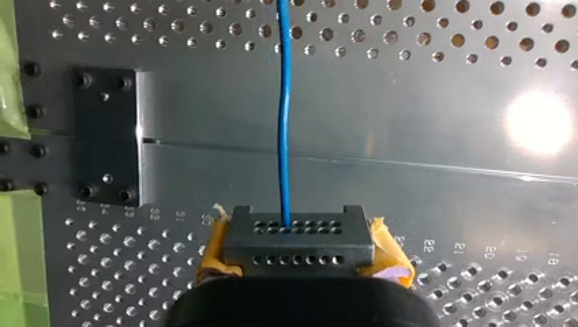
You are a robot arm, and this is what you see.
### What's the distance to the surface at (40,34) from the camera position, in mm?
about 292 mm

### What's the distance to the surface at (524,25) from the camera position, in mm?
about 246 mm

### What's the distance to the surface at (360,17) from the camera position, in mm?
about 258 mm

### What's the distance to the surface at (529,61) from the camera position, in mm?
about 249 mm

